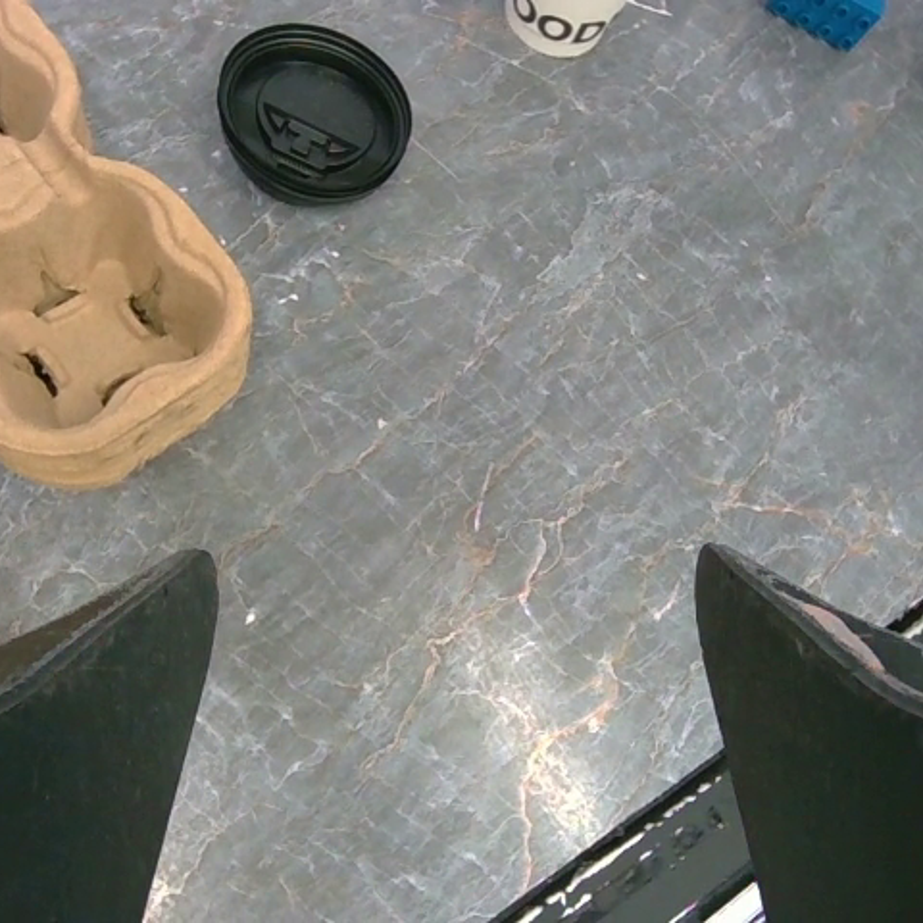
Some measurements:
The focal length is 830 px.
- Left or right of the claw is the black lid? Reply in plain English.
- Left for the black lid.
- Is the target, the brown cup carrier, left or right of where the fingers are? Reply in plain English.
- Should be left.
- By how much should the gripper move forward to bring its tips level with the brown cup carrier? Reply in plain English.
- 7.1 inches from the fingertips.
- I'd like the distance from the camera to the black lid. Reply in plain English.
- 16.3 inches.
